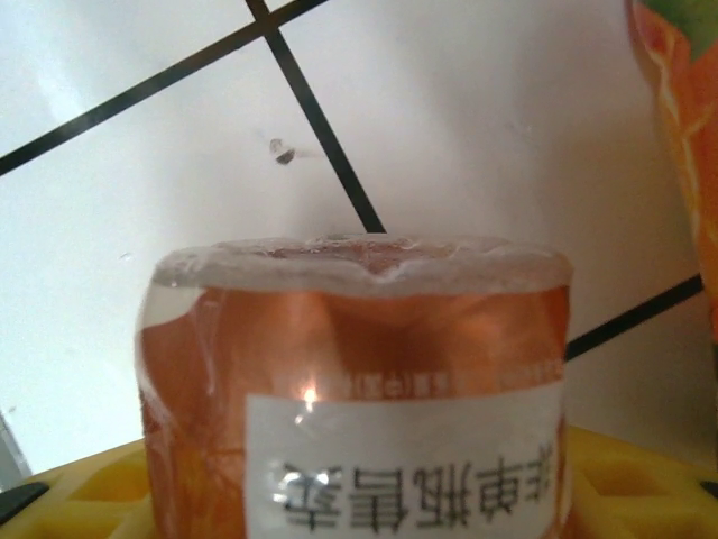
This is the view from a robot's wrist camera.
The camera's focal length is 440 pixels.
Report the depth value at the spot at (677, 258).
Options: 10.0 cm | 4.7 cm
10.0 cm

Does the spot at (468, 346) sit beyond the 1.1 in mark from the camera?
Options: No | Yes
Yes

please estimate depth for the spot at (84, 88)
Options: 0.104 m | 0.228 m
0.104 m

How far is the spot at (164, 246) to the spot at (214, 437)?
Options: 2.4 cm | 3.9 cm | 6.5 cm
6.5 cm

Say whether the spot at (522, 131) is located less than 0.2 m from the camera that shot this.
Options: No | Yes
Yes

